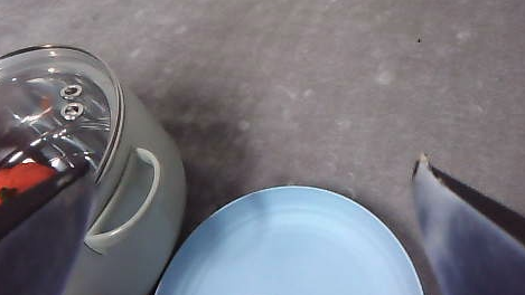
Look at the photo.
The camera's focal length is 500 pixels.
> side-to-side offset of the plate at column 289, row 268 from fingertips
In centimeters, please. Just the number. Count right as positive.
2.8
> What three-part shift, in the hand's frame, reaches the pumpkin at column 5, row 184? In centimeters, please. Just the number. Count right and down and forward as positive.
-19.6, 15.3, 22.8
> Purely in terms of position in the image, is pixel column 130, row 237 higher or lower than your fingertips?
lower
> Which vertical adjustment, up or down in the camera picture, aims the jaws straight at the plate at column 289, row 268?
down
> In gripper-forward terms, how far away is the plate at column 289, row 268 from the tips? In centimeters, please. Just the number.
19.6
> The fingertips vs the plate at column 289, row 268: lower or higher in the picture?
higher
